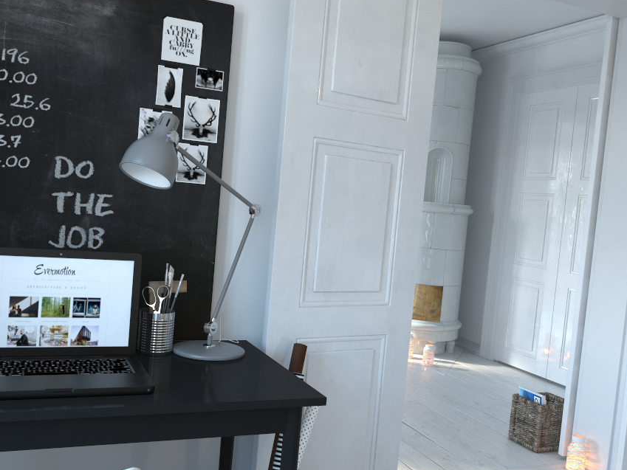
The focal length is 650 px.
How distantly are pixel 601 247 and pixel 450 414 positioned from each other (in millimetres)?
1442

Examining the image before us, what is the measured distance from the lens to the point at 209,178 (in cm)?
226

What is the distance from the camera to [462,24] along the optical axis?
5426mm

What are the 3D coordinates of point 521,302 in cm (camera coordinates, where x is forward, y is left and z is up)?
(553, -174, -57)

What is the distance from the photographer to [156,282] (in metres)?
2.05

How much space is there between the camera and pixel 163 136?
1.75 metres

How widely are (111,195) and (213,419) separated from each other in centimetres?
87

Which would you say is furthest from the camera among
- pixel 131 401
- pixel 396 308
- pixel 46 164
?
pixel 396 308

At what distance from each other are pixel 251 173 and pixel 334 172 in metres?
0.30

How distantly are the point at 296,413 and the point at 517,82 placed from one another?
15.6 ft

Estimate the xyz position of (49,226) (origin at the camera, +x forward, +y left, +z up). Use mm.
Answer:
(2053, 836, 26)

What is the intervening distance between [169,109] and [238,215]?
17.7 inches

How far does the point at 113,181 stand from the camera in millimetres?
2124

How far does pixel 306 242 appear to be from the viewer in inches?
91.4

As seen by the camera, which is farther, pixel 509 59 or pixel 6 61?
pixel 509 59

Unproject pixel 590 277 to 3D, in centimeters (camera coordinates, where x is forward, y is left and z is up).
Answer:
(346, -145, -22)

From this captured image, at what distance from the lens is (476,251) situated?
6.18m

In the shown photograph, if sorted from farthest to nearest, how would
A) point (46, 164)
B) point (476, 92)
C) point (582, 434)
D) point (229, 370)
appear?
point (476, 92) → point (582, 434) → point (46, 164) → point (229, 370)

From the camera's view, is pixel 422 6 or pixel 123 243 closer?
pixel 123 243

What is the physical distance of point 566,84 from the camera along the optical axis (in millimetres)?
5224

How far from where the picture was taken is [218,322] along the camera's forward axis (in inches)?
93.4

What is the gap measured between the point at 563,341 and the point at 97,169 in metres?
4.12

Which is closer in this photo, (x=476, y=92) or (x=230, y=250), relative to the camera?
(x=230, y=250)
